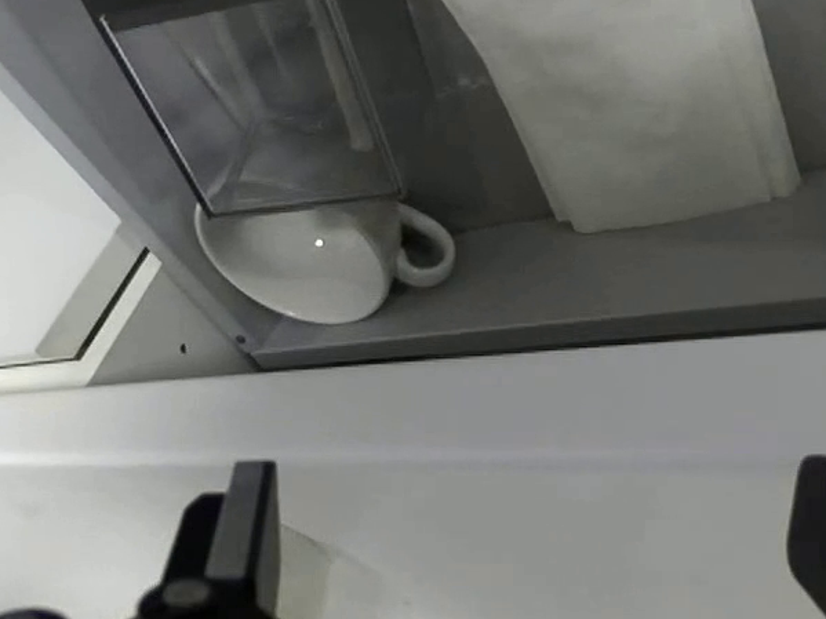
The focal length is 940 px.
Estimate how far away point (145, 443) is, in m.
0.332
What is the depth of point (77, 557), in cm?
46.0
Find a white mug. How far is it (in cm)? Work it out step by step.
Pixel: (312, 261)
Opposite edges: (220, 269), (454, 257)
Size in pixels = √((454 − 220)² + (269 − 257)²) = 234 px
Physical size ≈ 11.8 cm
Depth = focal length × physical size / size in pixels = 940 × 11.8 / 234 = 47.4 cm
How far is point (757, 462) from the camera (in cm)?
20.0
